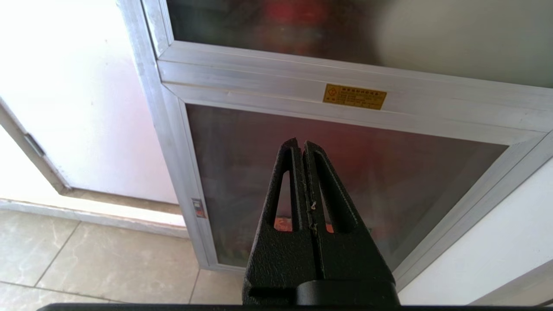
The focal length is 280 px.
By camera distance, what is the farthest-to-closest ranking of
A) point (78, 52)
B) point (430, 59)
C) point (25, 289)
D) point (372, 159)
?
point (25, 289), point (78, 52), point (372, 159), point (430, 59)

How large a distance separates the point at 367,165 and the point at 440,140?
126mm

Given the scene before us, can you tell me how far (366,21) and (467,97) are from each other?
18.8cm

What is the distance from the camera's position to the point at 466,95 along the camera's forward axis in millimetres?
397

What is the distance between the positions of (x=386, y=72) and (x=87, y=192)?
1199mm

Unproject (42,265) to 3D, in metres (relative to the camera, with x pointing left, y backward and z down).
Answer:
(0.923, -1.089, 0.435)

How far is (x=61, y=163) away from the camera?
1011 millimetres

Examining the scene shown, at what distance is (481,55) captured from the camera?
0.357m

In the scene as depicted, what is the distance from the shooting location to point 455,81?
15.16 inches

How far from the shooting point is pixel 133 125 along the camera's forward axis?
32.31 inches

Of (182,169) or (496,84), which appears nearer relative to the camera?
(496,84)

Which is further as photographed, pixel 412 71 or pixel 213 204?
pixel 213 204

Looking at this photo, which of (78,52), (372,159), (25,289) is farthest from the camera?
(25,289)

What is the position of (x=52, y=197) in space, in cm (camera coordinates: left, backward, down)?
(91.9, -113.3, 17.4)

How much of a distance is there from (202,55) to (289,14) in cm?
14.0

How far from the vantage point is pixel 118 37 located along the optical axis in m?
0.635

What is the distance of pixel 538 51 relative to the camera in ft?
1.138

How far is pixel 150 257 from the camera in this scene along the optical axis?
1.149 metres

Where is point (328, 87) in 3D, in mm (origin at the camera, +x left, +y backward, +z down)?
(-74, -416, -101)

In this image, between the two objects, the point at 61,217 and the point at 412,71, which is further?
the point at 61,217

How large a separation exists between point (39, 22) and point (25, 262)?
96.7cm

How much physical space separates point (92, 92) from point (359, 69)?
720 mm

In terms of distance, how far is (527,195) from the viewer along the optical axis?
48.5 centimetres
